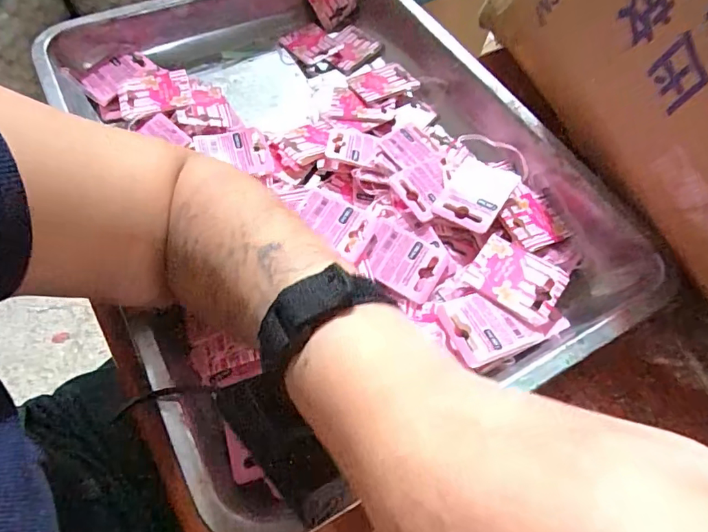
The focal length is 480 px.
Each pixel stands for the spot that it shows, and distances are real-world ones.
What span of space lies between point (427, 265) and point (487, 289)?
45 mm

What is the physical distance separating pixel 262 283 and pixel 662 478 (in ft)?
0.494

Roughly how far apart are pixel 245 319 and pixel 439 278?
7.32 inches

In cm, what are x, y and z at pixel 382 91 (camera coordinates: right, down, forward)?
(2.6, -16.5, 45.0)

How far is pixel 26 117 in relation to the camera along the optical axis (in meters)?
0.209

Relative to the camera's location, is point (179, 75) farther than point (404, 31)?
No

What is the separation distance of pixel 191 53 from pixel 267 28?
0.086 m

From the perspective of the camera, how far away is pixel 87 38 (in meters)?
0.414

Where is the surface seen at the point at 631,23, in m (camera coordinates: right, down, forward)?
(0.179, -0.158, 0.319)

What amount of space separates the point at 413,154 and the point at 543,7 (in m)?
0.160

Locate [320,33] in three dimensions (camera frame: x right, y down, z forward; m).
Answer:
(-0.036, -0.247, 0.496)

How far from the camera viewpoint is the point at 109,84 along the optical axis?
1.338 feet

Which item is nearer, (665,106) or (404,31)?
(665,106)

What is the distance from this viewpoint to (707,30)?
271 mm

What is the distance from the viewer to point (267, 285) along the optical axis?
207 mm

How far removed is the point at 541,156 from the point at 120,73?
37.2cm

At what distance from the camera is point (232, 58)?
47.2 centimetres

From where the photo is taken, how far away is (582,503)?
10.4 centimetres

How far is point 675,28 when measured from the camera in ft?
0.947

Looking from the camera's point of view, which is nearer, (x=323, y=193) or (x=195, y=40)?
(x=323, y=193)

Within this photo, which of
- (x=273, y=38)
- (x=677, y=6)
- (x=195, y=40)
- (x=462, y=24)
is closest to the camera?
(x=677, y=6)

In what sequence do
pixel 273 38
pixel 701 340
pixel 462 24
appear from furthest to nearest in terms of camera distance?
pixel 462 24, pixel 273 38, pixel 701 340

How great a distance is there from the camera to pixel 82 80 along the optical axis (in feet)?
1.324
